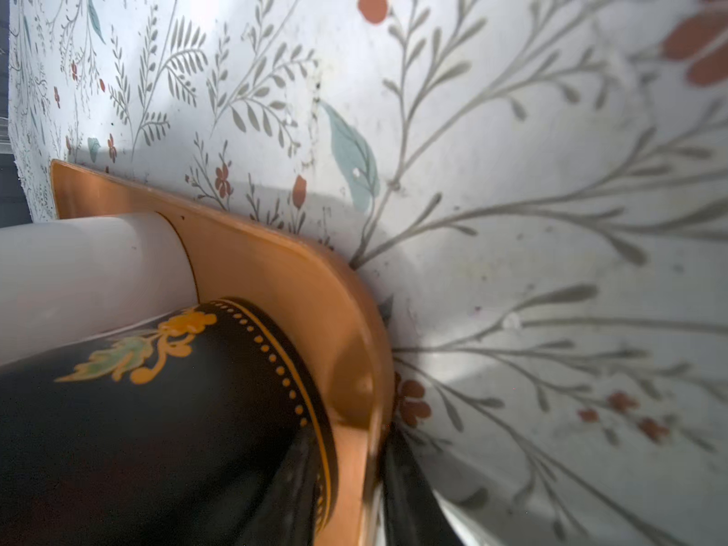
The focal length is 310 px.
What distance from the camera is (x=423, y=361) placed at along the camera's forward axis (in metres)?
0.08

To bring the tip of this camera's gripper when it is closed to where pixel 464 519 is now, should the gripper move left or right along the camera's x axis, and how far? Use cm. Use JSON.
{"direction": "right", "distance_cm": 3.2}

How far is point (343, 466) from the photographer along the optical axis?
0.10 m

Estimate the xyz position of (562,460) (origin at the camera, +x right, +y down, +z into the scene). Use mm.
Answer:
(42, 37, 68)

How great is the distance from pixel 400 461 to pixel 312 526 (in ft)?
0.08

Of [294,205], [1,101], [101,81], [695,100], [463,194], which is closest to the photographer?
[695,100]

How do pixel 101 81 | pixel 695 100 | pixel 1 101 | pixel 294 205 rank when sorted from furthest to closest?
pixel 1 101 > pixel 101 81 > pixel 294 205 > pixel 695 100

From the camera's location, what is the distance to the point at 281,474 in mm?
73

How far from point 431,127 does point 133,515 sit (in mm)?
101

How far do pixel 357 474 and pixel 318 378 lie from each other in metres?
0.03

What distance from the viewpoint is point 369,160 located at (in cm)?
8.1

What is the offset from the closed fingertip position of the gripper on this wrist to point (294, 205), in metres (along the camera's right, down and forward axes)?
(-0.019, -0.070, 0.007)

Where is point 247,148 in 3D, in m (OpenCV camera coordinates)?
(-0.044, -0.044, 0.112)

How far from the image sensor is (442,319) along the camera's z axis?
0.254ft

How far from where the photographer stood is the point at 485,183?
0.215 ft

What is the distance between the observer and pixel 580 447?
0.213 ft

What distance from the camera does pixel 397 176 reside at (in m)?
0.08

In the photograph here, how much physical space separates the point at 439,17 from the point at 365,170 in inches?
1.36

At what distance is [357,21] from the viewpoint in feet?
0.25

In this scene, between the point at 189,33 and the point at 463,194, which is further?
the point at 189,33

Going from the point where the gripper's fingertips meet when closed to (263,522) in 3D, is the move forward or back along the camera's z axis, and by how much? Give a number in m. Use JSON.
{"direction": "back", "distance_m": 0.034}

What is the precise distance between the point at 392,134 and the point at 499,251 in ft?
0.12

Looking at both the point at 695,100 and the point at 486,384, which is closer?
the point at 695,100

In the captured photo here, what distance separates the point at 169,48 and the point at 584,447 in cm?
19.6

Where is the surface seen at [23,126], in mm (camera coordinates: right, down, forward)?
(-471, -190, 395)

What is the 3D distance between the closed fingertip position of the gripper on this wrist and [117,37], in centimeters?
22.8

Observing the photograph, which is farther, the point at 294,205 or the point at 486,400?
the point at 294,205
